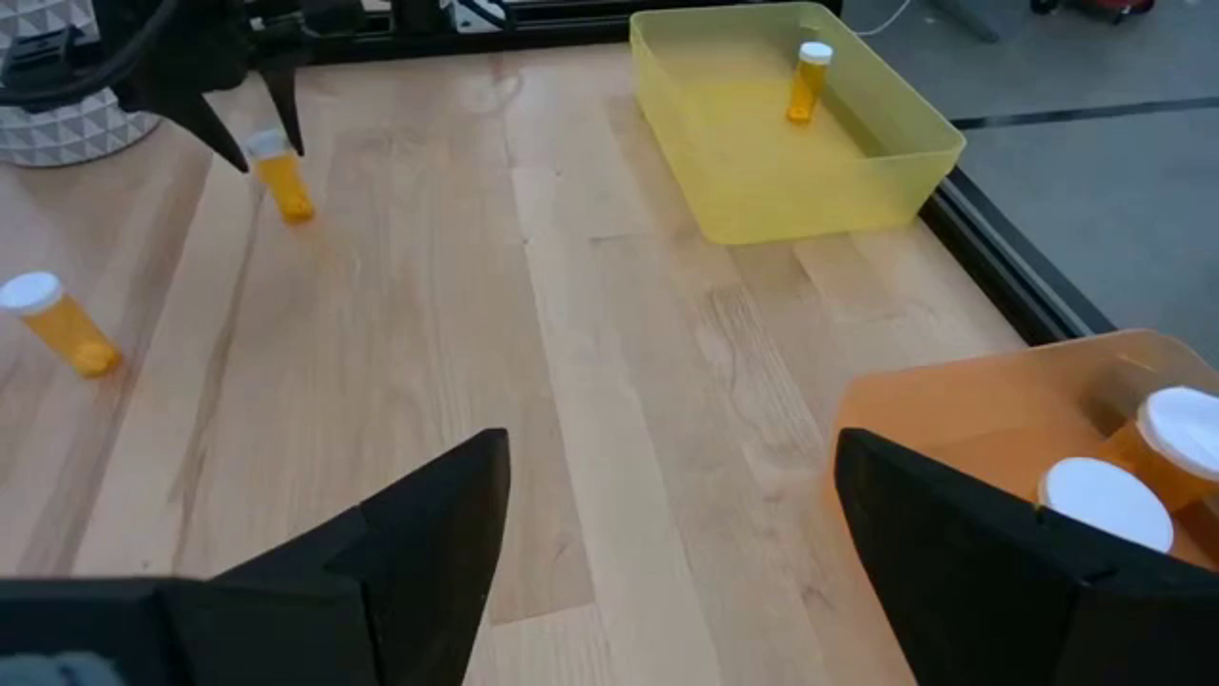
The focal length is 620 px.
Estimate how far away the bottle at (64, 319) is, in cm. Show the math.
Real size ≈ 2.5 cm
Edges: (45, 342), (77, 304)
Size in the image = √((77 - 45)² + (342 - 304)²) = 50 px
Depth = focal length × real size / size in the image = 620 × 2.5 / 50 = 31.0 cm
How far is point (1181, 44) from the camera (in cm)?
266.2
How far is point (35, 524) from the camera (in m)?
0.296
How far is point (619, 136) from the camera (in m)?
0.532
